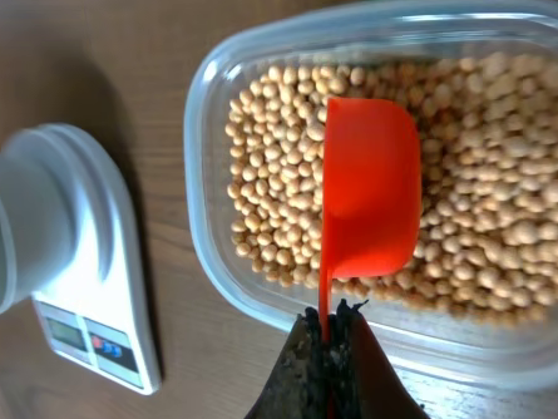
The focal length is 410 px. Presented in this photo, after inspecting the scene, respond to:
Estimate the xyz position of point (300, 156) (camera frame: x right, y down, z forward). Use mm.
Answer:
(9, -22, 167)

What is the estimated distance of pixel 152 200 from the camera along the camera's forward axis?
0.317 metres

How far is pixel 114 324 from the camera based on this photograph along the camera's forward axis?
342 mm

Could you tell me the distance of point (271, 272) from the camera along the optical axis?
0.594 ft

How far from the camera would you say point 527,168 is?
0.121m

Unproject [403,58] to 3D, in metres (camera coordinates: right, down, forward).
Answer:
(0.043, -0.052, 0.135)

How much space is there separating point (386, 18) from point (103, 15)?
26.1 cm

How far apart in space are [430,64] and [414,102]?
0.045 feet

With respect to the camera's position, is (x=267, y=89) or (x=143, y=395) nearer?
(x=267, y=89)

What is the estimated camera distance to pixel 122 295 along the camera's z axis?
0.325 metres

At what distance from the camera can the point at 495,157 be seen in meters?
0.127

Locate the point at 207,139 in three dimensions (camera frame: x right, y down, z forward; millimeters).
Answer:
(-30, -29, 175)

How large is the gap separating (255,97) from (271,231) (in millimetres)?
58

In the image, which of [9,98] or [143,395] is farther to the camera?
[9,98]

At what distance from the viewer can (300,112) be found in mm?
163

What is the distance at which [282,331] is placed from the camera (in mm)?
266

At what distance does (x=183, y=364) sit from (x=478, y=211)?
27.6 centimetres

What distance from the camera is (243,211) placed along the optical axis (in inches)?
7.28

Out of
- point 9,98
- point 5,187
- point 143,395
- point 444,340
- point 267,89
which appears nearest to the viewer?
point 444,340

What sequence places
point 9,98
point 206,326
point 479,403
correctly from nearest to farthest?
1. point 479,403
2. point 206,326
3. point 9,98

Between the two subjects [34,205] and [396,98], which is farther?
[34,205]

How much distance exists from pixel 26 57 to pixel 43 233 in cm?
19.0

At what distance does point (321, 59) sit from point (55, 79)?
0.300 m
